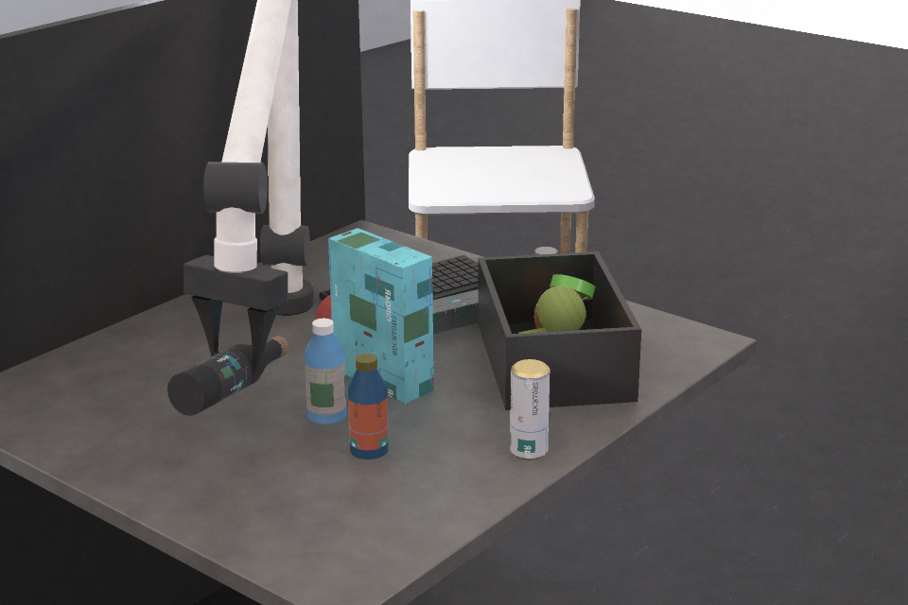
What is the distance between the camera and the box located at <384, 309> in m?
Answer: Somewhere near 2.19 m.
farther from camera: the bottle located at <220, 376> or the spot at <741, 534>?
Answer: That's the spot at <741, 534>.
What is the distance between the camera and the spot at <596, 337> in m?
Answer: Approximately 2.17 m.
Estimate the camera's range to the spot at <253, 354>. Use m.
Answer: Maybe 2.06 m.
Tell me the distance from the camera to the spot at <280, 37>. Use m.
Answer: 2.25 m from the camera.
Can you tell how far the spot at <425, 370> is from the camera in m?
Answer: It's about 2.23 m away.
